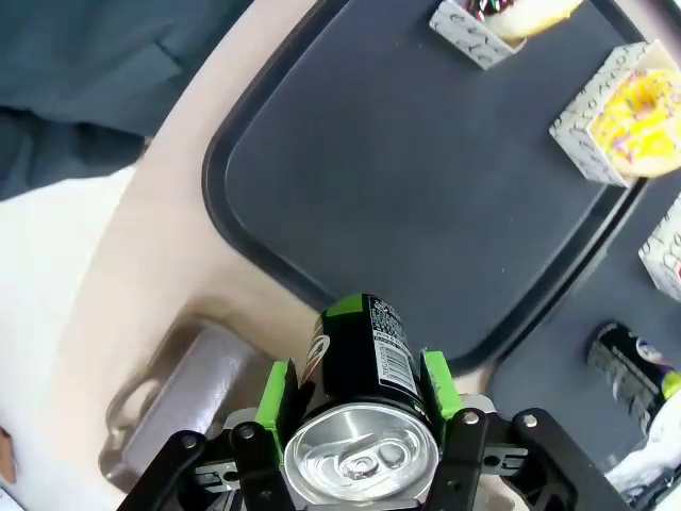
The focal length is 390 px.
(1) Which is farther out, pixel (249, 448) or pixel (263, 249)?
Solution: pixel (263, 249)
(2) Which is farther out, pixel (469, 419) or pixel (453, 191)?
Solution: pixel (453, 191)
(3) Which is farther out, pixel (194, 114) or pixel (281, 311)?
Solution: pixel (281, 311)
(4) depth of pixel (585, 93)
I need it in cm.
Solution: 22.4 centimeters
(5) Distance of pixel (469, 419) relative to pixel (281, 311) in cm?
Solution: 20.9 centimeters
